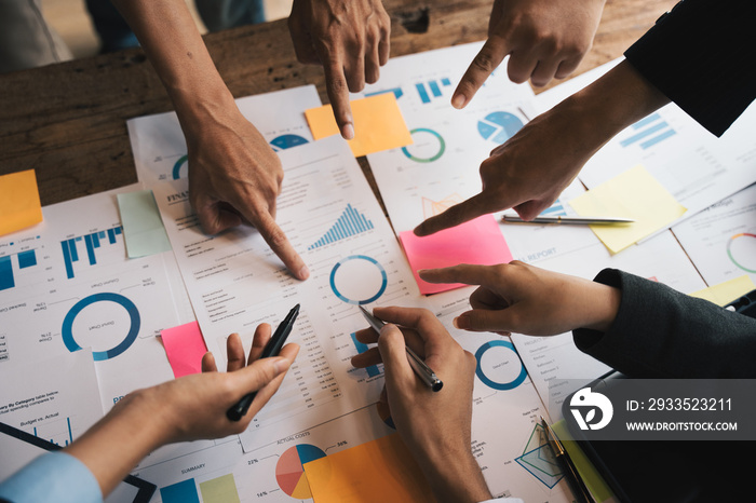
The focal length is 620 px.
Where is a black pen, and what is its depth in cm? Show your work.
Pixel: (266, 354)
Edges: (232, 420), (298, 304)
Apparent size = √((298 - 232)² + (420 - 304)²) = 133 px
Actual size ≈ 11.0 cm
Distance = focal length · actual size / apparent size = 620 · 11.0 / 133 = 51.3 cm
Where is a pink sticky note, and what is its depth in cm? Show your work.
Pixel: (456, 249)
Edges: (409, 261), (503, 238)
Apparent size = √((503 - 409)² + (261 - 238)²) = 97 px
Actual size ≈ 9.6 cm
Distance = focal length · actual size / apparent size = 620 · 9.6 / 97 = 61.4 cm
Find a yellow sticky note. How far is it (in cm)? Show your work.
Pixel: (629, 205)
Edges: (578, 214), (684, 206)
Apparent size = √((684 - 578)² + (214 - 206)²) = 106 px
Actual size ≈ 11.2 cm
Distance = focal length · actual size / apparent size = 620 · 11.2 / 106 = 65.5 cm
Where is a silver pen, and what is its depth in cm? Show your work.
Pixel: (568, 220)
Edges: (501, 219), (634, 220)
Apparent size = √((634 - 501)² + (220 - 219)²) = 133 px
Actual size ≈ 13.6 cm
Distance = focal length · actual size / apparent size = 620 · 13.6 / 133 = 63.4 cm
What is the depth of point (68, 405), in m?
0.521
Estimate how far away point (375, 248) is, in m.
0.612
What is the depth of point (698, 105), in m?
0.554
